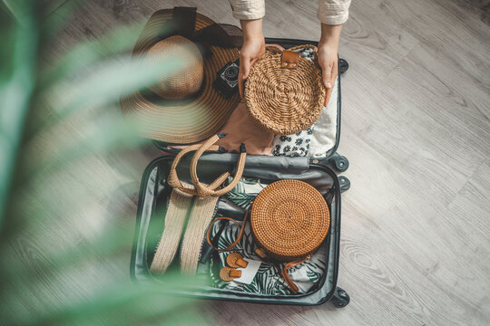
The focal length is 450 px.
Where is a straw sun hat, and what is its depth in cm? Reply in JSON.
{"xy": [184, 87], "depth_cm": 110.3}
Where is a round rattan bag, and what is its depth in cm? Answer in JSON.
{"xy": [285, 91], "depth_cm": 104.8}
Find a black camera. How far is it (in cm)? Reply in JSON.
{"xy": [228, 79], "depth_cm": 115.9}
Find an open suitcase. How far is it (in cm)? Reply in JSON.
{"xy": [252, 168], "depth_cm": 117.5}
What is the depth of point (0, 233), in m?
1.307
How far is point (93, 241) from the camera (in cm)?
129.5
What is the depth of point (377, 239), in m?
1.260
